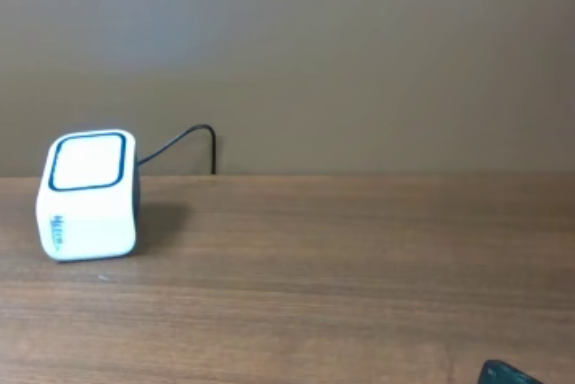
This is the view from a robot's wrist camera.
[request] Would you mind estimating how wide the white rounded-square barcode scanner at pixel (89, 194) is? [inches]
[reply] 3.7
